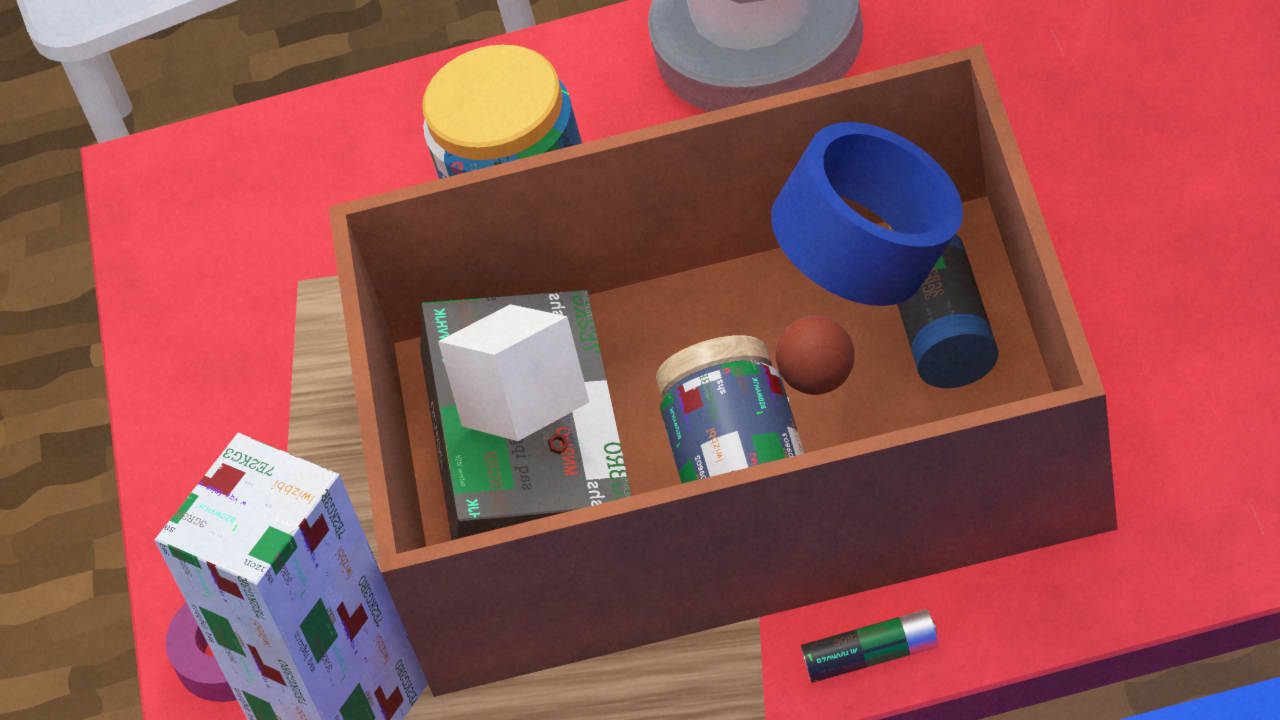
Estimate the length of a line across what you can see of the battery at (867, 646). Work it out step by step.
True size ≈ 7.1 cm
Opposite edges: (805, 664), (935, 627)
Size in pixels = sqrt((935 - 805)^2 + (664 - 627)^2) = 135 px
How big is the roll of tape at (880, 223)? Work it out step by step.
True size ≈ 9.2 cm
Opposite edges: (793, 170), (938, 258)
Size in pixels = sqrt((938 - 793)^2 + (258 - 170)^2) = 170 px
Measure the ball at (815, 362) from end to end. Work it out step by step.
True size ≈ 4.2 cm
Opposite edges: (815, 316), (815, 394)
Size in pixels = 394 - 316 = 78 px
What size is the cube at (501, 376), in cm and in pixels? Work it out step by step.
True size ≈ 7.0 cm
Opposite edges: (452, 390), (576, 355)
Size in pixels = sqrt((576 - 452)^2 + (390 - 355)^2) = 129 px
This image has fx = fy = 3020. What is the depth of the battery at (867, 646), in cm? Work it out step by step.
Depth = focal length * true size / size in pixels = 3020 * 7.1 / 135 = 158.8 cm
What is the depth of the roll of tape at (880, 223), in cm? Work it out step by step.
Depth = focal length * true size / size in pixels = 3020 * 9.2 / 170 = 163.4 cm
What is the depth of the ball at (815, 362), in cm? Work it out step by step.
Depth = focal length * true size / size in pixels = 3020 * 4.2 / 78 = 162.6 cm
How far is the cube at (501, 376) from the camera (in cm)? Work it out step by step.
Depth = focal length * true size / size in pixels = 3020 * 7.0 / 129 = 163.9 cm
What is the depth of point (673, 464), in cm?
170.2
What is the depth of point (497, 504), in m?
1.632
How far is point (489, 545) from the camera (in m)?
1.543
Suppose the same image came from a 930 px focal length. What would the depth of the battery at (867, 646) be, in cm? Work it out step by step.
Depth = focal length * true size / size in pixels = 930 * 7.1 / 135 = 48.9 cm
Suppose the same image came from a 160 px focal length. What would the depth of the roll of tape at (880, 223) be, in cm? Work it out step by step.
Depth = focal length * true size / size in pixels = 160 * 9.2 / 170 = 8.7 cm
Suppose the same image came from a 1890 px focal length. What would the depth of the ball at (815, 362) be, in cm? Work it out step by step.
Depth = focal length * true size / size in pixels = 1890 * 4.2 / 78 = 101.8 cm
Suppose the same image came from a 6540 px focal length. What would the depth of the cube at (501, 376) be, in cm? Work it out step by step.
Depth = focal length * true size / size in pixels = 6540 * 7.0 / 129 = 354.9 cm
